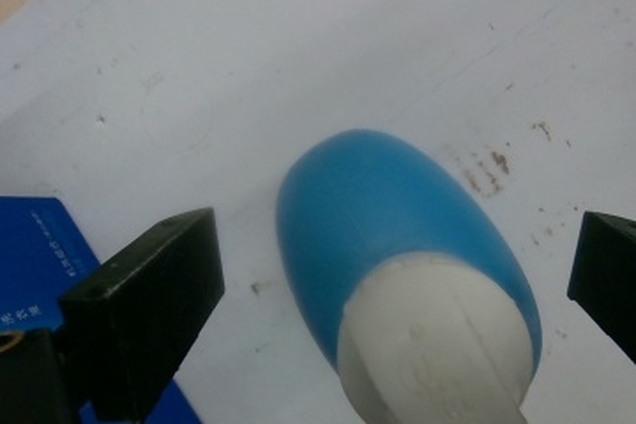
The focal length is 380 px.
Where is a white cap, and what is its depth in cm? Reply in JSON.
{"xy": [435, 357], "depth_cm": 5.4}
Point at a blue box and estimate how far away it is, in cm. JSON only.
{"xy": [37, 255], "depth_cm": 22.2}
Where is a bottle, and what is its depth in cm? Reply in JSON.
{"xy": [412, 290], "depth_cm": 5.9}
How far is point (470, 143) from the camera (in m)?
0.245
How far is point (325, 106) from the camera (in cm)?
24.9
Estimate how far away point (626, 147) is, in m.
0.239
